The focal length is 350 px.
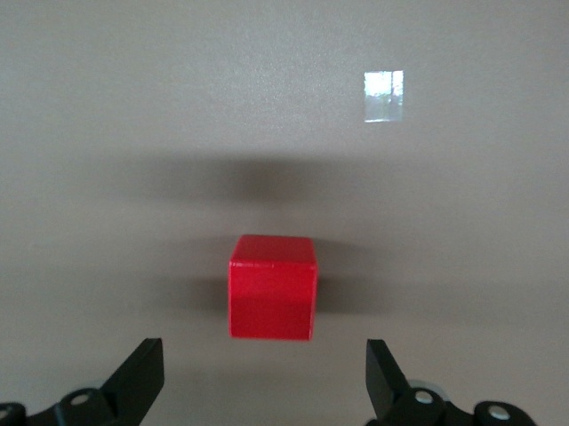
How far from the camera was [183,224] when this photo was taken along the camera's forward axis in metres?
0.233

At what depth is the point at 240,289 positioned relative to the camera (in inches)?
7.63

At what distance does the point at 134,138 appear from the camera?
0.716ft

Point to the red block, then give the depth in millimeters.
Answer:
(271, 287), 194 millimeters

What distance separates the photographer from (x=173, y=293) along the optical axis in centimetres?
24.6

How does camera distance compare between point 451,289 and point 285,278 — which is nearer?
point 285,278

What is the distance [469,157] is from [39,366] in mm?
345

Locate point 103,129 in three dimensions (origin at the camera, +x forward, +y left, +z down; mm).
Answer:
(217, 116, -56)

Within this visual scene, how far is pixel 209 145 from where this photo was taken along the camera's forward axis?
0.721 feet

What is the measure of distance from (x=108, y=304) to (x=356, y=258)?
7.10 inches

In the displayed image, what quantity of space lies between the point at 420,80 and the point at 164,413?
30.6cm

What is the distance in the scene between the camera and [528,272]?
0.798ft

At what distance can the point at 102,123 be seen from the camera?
0.216 m

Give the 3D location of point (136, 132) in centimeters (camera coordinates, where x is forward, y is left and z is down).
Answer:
(21.7, 9.6, -5.3)

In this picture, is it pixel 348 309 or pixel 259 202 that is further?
pixel 348 309

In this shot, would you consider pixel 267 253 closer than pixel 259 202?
Yes

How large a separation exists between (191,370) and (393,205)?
0.194 metres

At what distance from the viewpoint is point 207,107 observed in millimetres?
214
